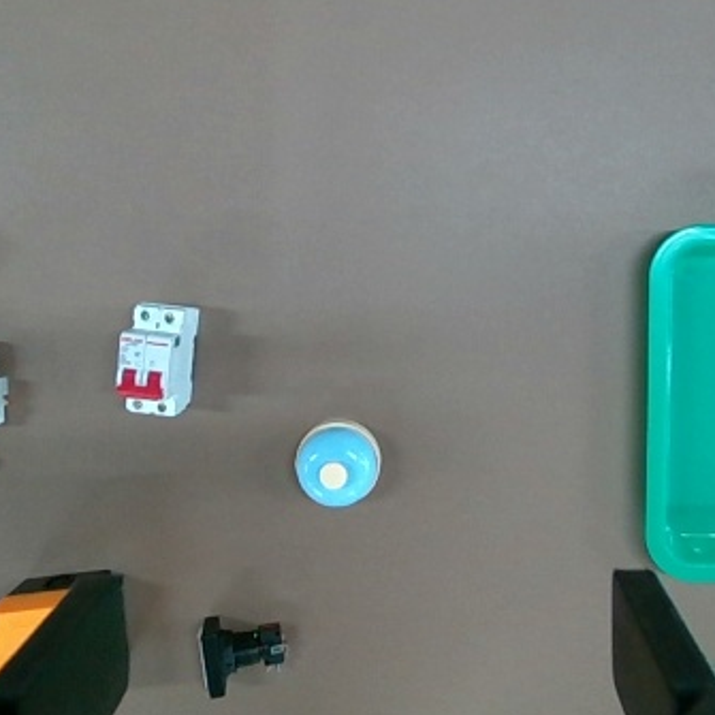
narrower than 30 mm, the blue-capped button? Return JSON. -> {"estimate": false}
